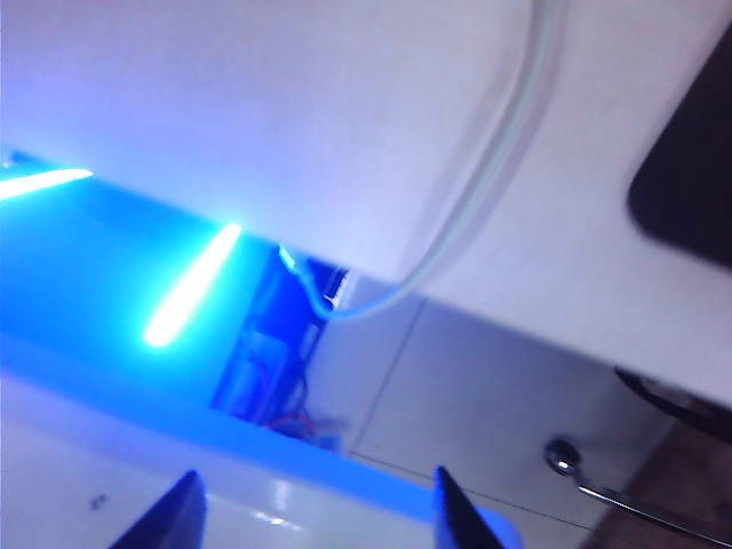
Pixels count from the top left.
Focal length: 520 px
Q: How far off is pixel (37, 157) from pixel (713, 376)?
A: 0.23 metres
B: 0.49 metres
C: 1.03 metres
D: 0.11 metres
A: A
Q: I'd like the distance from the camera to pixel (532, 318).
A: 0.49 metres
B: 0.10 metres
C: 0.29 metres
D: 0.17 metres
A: D
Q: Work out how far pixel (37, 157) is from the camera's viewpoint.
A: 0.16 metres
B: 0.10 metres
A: A
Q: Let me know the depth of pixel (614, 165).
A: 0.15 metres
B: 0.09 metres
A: A
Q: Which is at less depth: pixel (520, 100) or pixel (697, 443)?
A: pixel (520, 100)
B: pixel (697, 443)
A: A
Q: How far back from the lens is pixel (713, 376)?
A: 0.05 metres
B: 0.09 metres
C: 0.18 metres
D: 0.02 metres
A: C
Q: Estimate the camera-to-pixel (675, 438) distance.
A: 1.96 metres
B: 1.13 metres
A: B
